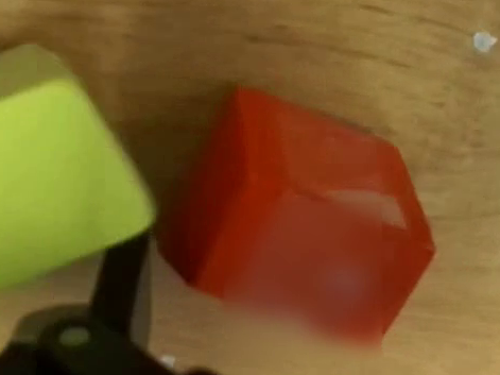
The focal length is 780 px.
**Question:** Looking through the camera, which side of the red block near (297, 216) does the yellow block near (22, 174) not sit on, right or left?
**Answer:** right

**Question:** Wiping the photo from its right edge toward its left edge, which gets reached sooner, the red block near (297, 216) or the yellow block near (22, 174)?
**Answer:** the red block

